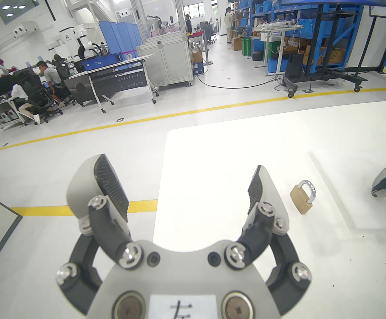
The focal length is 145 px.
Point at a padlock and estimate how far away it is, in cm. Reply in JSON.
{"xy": [302, 198], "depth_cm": 24.8}
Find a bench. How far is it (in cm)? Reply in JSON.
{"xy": [226, 151], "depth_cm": 40.3}
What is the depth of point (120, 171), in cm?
148.8
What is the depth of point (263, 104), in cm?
192.1
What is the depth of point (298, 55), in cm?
176.9
